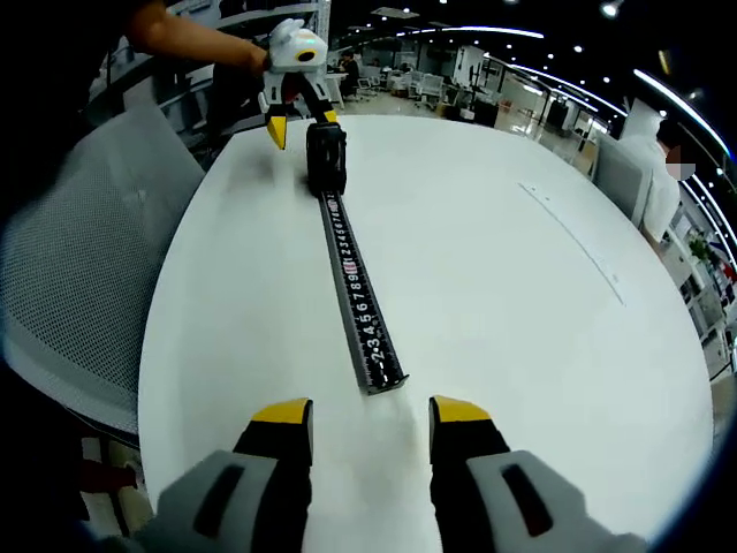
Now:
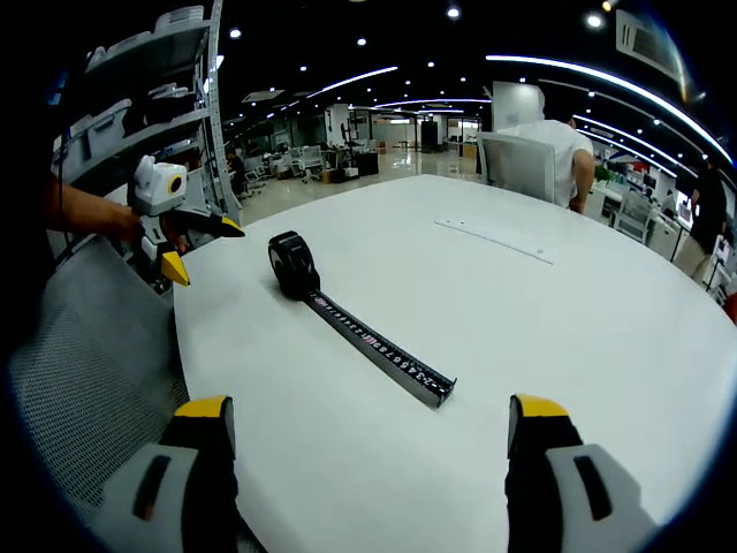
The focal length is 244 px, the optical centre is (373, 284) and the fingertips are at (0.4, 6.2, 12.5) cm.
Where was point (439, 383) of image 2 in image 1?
[387, 366]
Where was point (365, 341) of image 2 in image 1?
[343, 267]
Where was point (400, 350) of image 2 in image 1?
[372, 298]
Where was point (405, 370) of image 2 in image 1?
[361, 326]
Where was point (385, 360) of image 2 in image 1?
[347, 300]
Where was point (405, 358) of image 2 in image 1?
[372, 311]
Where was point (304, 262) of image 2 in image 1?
[330, 155]
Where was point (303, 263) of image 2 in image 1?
[328, 156]
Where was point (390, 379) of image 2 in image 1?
[343, 327]
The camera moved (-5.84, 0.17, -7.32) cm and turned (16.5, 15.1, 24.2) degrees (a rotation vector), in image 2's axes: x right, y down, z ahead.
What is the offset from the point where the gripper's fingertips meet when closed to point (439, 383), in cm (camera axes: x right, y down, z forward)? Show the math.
Match in image 1: (387, 366)
Lens distortion: too large to triangulate
Depth ≈ 20.5 cm
Right of the camera ≈ 6.0 cm
Down from the camera ≈ 9.1 cm
Offset = (right, down, depth) − fingertips = (6.0, 9.1, 20.5) − (0.4, 6.2, 12.5) = (5.6, 2.9, 8.0) cm
Between the fingers? no
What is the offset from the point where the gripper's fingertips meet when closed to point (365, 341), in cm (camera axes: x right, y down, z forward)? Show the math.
Match in image 1: (343, 267)
Lens distortion: small
Without the rotation = (343, 267) rotated by (-16.5, -15.1, -24.2) degrees = (284, 368)
Disparity in x = 284 − 365 = -81 px
Pixels from centre = 284 − 373 = -89 px
Depth = (focal length × move right − pixels from centre × move ahead) / disparity = (244 × (-5.84) − (-89) × (-7.32)) / (-81) = (-1424.96 − 651.48) / (-81) = -2076.44 / (-81) = 25.6 cm
Right of the camera = (x − centre x) × depth / focal length = (365 − 373) × 25.6 / 244 = -0.8 cm
Down from the camera = (y − centre y) × depth / focal length = (341 − 284) × 25.6 / 244 = 6.0 cm
Offset = (right, down, depth) − fingertips = (-0.8, 6.0, 25.6) − (0.4, 6.2, 12.5) = (-1.2, -0.2, 13.1) cm
Between the fingers? no
